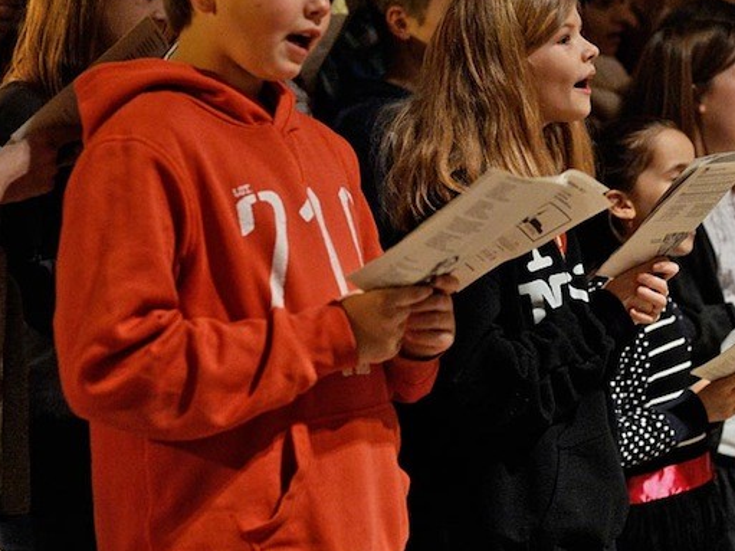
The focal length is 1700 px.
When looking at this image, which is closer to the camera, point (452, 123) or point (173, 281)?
point (173, 281)

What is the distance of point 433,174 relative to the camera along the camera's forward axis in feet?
8.26

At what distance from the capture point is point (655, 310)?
104 inches

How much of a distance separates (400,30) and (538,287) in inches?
38.2

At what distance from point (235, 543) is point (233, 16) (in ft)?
1.95

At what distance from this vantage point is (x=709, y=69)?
345 centimetres

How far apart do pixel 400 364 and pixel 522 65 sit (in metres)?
0.73

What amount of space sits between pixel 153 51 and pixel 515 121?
1.98ft

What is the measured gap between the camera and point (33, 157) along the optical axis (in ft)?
7.20

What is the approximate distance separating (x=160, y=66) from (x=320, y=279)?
0.30 m

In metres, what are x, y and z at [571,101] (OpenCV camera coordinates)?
(0.33, -0.28, 2.70)

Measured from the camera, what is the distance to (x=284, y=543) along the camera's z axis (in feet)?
6.18

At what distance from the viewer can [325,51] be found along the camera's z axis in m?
3.58

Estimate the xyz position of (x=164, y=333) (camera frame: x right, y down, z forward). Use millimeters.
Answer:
(-212, 60, 1809)

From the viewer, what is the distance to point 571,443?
8.28 ft

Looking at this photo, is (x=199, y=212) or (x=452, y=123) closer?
(x=199, y=212)

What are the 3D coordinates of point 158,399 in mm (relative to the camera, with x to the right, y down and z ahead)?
(-217, 129, 1804)

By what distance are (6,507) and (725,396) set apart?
4.55ft

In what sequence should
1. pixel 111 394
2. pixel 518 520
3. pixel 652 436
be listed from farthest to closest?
pixel 652 436 → pixel 518 520 → pixel 111 394

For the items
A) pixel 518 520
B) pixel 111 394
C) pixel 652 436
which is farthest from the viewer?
pixel 652 436

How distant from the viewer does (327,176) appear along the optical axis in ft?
6.79

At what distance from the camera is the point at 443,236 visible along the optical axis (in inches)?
71.1

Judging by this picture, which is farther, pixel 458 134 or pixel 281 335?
pixel 458 134
